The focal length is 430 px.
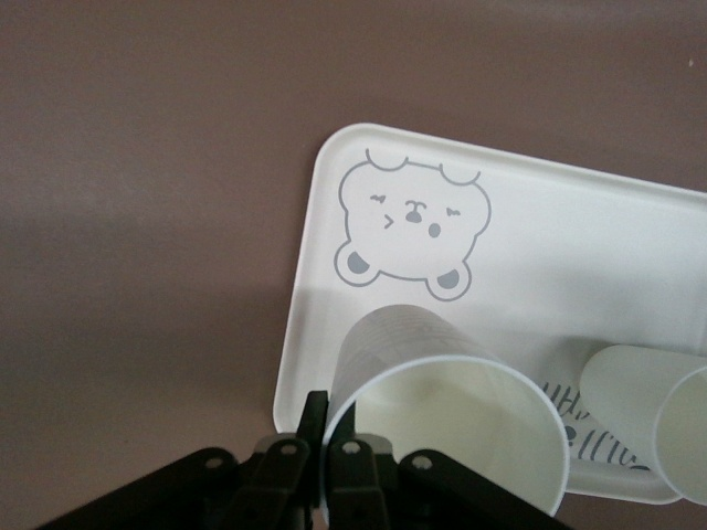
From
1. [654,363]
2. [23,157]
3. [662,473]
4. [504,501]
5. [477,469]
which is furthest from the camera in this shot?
[23,157]

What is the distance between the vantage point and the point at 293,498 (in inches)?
3.77

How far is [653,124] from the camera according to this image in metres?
0.295

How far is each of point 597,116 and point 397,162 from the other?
14.4 centimetres

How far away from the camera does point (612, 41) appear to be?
29.0cm

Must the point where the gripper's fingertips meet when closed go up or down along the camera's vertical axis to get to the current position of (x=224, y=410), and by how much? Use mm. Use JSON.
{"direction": "down", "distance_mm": 32}

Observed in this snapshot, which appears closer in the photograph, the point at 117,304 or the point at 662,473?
the point at 662,473

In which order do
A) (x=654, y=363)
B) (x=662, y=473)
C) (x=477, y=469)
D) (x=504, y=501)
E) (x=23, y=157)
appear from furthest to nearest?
1. (x=23, y=157)
2. (x=654, y=363)
3. (x=662, y=473)
4. (x=477, y=469)
5. (x=504, y=501)

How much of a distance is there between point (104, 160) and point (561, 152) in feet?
0.993

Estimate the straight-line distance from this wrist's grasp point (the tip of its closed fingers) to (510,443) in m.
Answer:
0.074

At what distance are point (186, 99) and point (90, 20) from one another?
7.5 cm

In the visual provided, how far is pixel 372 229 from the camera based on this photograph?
28.3 cm

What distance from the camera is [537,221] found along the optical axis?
292mm

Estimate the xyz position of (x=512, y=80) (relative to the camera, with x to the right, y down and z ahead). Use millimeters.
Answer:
(104, -128, 286)

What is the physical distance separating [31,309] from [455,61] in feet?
1.054

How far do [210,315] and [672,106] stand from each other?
0.348m

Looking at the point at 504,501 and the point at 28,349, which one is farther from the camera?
the point at 28,349

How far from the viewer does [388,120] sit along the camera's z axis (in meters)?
0.282

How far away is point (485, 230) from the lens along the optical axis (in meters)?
0.290

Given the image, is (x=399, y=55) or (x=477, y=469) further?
(x=399, y=55)

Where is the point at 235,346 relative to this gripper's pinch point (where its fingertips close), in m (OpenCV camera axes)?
(-0.070, -0.011, 0.120)

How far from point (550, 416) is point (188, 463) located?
0.380 ft

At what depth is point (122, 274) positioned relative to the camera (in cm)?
27.6

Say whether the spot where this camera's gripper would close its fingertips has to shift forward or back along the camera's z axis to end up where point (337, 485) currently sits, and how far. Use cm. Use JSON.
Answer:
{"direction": "back", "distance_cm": 6.6}

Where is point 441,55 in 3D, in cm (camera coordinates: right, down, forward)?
(5.6, -14.2, 28.2)

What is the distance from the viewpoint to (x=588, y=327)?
11.79 inches

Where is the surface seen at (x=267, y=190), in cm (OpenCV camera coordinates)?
(-5.8, -5.2, 28.0)
